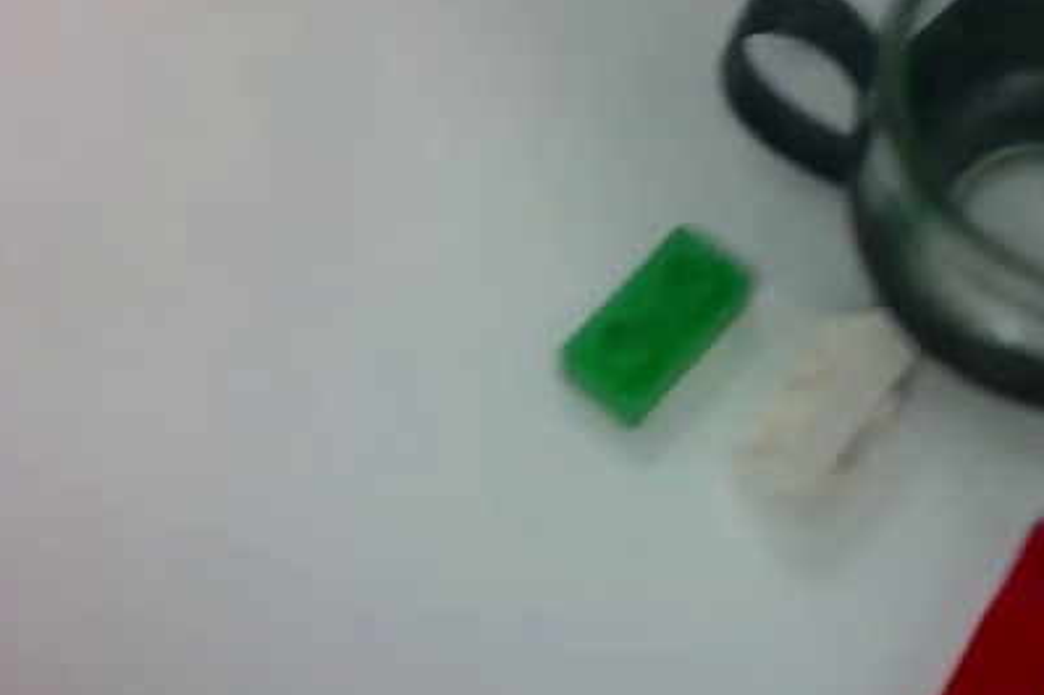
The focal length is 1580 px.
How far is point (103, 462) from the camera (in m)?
0.25
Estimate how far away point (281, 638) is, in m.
0.24
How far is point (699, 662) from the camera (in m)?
0.25
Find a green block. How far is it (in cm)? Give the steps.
Position in the image: (680, 300)
Edges: (591, 395), (723, 252)
Span in the image = √((723 - 591)² + (395 - 252)²) = 195 px
Physical span ≈ 3.3 cm
Distance = focal length × physical span / span in the image = 1580 × 3.3 / 195 = 26.7 cm
